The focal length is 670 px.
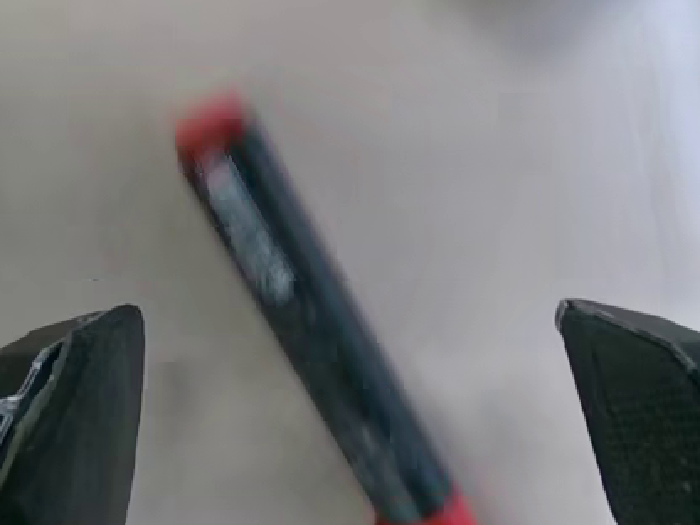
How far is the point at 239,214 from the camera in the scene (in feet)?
0.418

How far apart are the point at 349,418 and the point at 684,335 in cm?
6.9

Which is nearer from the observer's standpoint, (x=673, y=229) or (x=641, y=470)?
(x=641, y=470)

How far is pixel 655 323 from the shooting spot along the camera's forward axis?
8.6cm

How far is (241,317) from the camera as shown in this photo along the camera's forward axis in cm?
13.4

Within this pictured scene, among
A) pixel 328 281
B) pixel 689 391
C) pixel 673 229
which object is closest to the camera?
pixel 689 391

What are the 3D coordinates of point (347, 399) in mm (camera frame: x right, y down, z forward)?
(-1, 27, 133)

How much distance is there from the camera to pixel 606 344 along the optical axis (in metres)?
0.090

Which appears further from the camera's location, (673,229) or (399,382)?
(673,229)

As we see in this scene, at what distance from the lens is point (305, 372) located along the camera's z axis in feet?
0.437

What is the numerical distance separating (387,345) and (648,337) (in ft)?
0.230

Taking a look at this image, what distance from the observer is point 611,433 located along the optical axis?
0.091 m

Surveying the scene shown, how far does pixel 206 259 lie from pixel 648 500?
0.086m

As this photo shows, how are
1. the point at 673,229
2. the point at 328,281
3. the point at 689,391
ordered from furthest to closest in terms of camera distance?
the point at 673,229 > the point at 328,281 > the point at 689,391

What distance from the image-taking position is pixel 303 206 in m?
0.138

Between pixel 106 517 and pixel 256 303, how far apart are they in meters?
0.061

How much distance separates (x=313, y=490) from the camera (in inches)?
5.40

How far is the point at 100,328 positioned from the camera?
7.9 centimetres

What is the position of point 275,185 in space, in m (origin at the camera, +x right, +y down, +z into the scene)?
(-0.015, -0.015, 0.131)

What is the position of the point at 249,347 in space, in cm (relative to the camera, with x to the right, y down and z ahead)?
(-2.0, 1.7, 13.4)

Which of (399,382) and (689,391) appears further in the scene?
(399,382)

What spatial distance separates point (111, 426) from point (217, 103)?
7.7 cm

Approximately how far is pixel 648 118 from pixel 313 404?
0.130m
